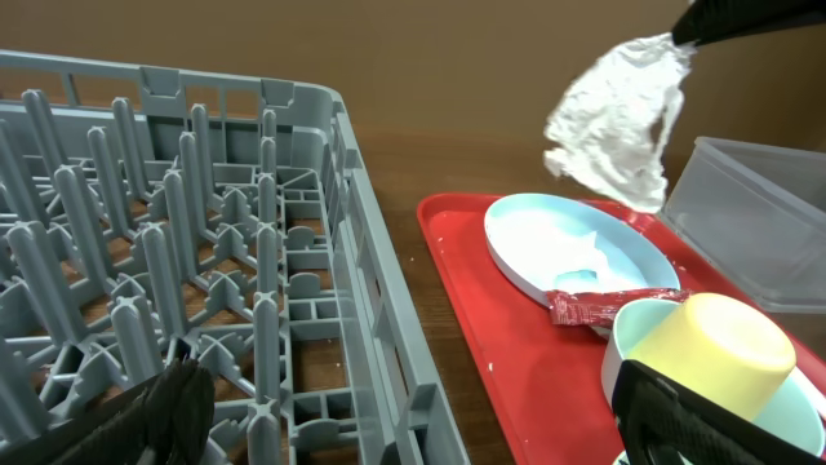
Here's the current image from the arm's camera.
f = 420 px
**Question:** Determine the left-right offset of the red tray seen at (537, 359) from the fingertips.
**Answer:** 0.089 meters to the right

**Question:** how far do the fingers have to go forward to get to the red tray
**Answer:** 0.161 meters

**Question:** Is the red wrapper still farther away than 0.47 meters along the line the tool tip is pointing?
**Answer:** No

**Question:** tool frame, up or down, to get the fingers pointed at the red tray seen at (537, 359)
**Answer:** Down

